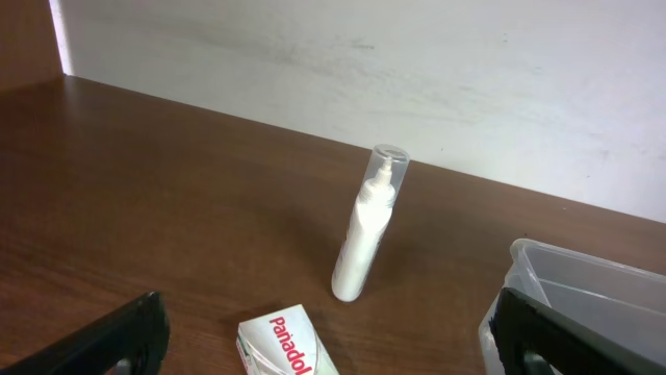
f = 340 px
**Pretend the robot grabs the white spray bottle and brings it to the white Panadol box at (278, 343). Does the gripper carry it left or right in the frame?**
left

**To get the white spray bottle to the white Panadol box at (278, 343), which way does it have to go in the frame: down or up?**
down

